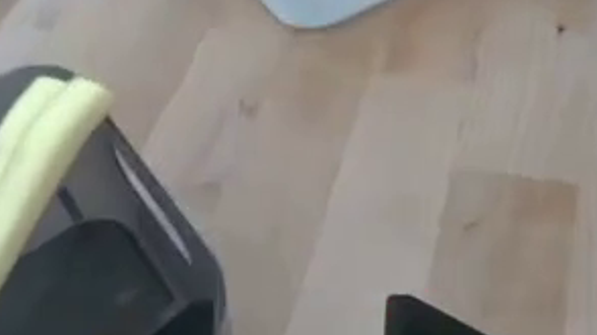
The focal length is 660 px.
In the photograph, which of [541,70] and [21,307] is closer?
[21,307]

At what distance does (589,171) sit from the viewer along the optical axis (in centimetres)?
27.4

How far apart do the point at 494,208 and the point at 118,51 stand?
0.21 m

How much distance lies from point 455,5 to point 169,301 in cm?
20.9

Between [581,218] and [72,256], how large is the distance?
8.06 inches

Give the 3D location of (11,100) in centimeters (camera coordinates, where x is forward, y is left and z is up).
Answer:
(22.7, 10.2, 2.4)

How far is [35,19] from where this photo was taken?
38.7cm

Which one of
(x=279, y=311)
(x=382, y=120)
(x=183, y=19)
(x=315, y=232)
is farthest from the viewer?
(x=183, y=19)

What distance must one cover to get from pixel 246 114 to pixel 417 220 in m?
0.10

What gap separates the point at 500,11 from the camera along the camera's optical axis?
1.117ft

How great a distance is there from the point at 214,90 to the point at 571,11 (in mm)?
177

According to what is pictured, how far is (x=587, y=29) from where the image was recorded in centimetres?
32.6

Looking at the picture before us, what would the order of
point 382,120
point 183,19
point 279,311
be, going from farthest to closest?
point 183,19, point 382,120, point 279,311

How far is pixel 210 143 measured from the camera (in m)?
0.31

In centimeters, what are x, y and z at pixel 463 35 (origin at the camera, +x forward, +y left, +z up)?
(33.3, -7.9, 6.4)

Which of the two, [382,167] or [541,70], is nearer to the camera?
[382,167]

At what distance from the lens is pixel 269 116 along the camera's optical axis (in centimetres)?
31.4

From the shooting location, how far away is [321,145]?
0.981 ft

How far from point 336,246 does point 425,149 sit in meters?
0.06

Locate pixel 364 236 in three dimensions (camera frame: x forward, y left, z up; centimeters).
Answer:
(26.6, -2.6, -2.8)

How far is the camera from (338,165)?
0.29m

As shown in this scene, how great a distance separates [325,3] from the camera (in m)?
0.33

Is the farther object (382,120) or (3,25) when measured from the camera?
(3,25)
